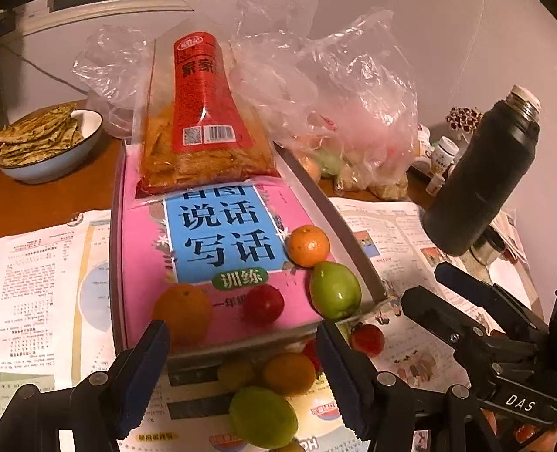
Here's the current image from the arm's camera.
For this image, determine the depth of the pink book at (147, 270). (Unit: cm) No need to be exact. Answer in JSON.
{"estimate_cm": 21}
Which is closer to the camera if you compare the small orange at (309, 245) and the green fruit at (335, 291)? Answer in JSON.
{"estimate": "green fruit"}
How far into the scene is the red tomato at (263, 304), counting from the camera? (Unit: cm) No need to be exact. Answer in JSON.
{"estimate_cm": 19}
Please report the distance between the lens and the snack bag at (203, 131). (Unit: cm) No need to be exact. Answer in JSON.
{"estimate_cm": 28}
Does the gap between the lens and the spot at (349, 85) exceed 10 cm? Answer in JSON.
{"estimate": true}
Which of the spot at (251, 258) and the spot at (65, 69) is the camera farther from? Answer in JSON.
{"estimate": "spot at (65, 69)"}
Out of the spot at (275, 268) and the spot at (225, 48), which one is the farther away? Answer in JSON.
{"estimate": "spot at (225, 48)"}
